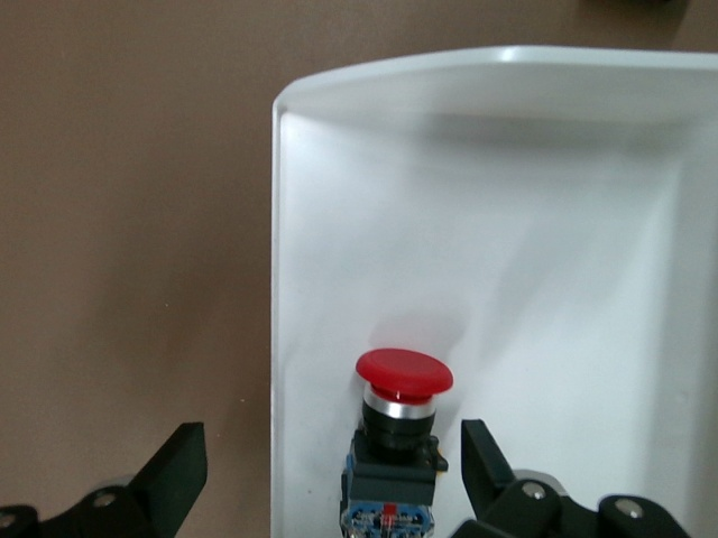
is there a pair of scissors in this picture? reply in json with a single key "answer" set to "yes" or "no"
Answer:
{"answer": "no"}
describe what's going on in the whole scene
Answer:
a white tray-like container sits on a plain brown surface, and a red mushroom-shaped push button with a dark body is inside it near the bottom of the view. two black gripper fingers reach in from the bottom edge, one on either side of the button.
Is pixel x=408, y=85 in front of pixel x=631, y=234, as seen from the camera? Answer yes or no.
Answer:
yes
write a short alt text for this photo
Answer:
a red push button in a white container, seen between the black fingers of a gripper.
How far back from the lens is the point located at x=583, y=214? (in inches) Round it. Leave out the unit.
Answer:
8
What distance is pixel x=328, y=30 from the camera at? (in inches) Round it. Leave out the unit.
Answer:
13
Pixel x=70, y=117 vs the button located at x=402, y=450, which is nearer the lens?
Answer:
button located at x=402, y=450
